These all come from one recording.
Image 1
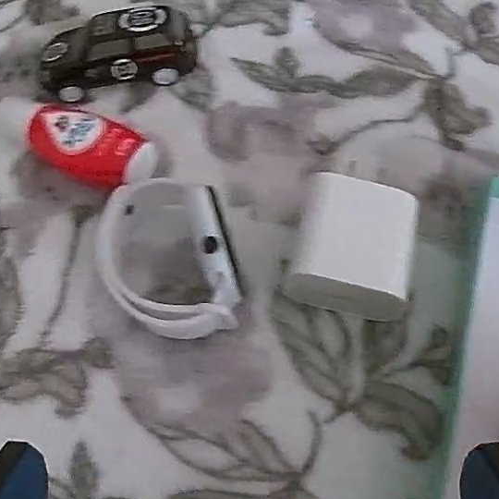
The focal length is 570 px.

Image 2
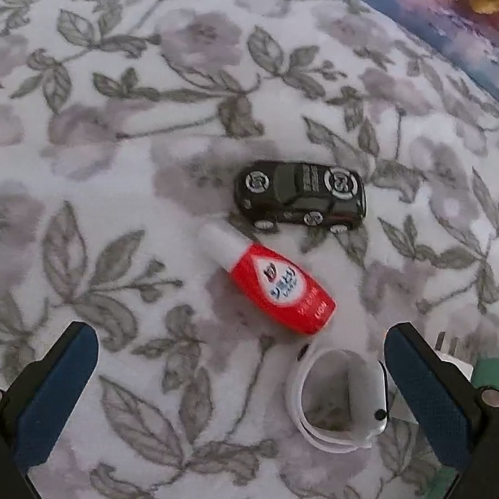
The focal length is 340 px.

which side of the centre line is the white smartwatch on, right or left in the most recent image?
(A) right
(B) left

A

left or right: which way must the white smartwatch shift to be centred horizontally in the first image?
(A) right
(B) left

A

